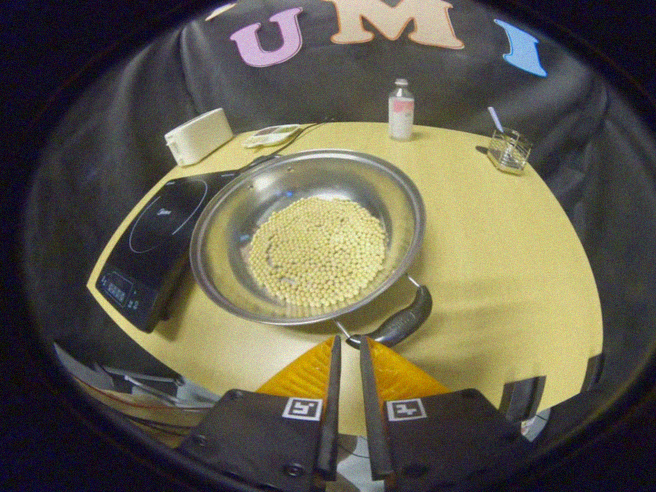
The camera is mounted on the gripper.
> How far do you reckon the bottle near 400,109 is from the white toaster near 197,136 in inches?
Around 23 in.
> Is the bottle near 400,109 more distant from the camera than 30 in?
Nope.
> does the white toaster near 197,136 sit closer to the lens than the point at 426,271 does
Nope.
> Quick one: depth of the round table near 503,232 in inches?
Around 10 in.
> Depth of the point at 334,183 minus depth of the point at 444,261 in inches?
Around 3 in.
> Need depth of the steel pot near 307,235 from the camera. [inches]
Around 12 in.
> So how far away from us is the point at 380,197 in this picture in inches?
Around 11 in.
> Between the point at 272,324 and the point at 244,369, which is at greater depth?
The point at 244,369.
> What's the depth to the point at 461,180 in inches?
Around 14 in.
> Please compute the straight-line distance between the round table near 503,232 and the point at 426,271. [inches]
Around 6 in.
